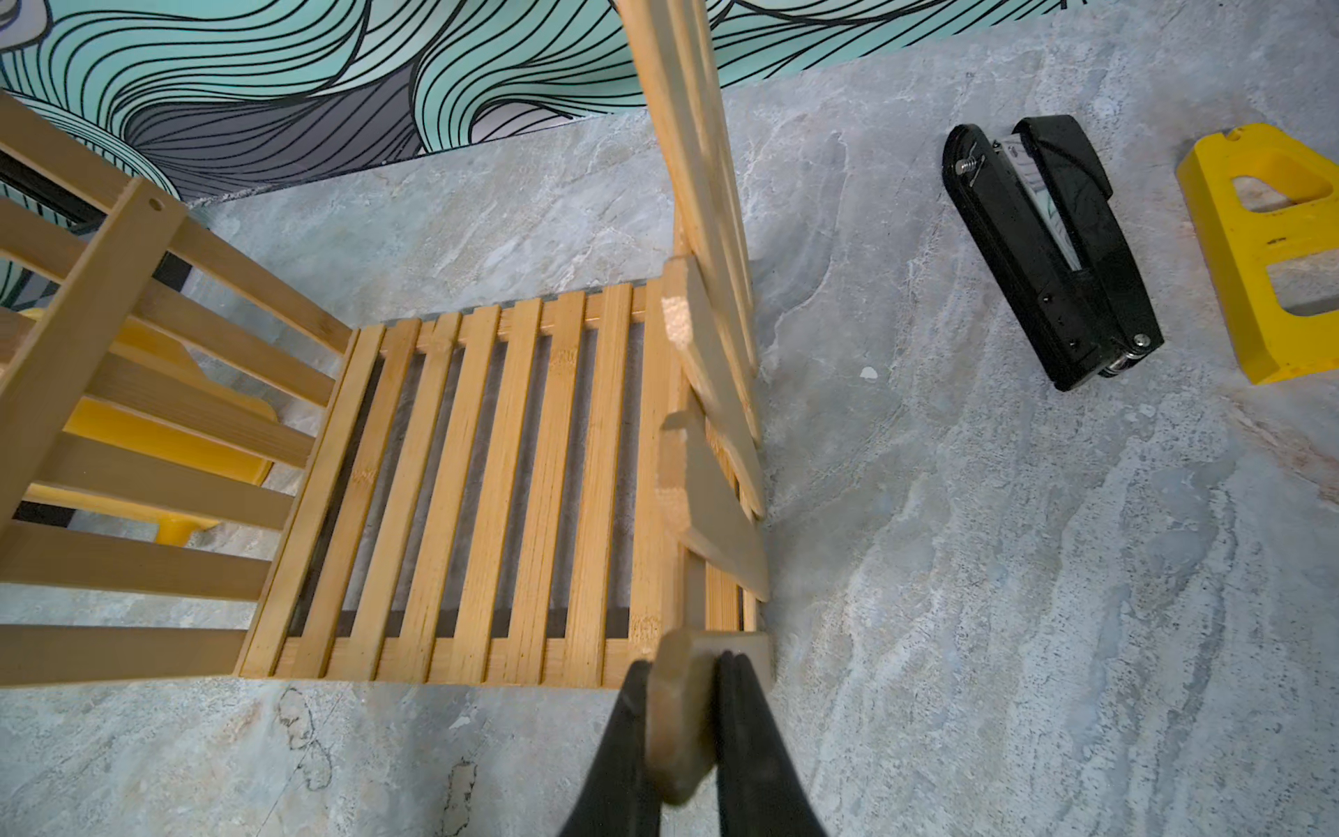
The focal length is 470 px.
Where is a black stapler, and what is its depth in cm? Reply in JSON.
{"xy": [1050, 246], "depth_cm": 23.4}
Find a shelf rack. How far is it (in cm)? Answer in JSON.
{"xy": [508, 471], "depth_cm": 25.9}
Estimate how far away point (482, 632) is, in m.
0.230
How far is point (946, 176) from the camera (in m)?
0.281
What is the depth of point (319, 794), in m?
0.242
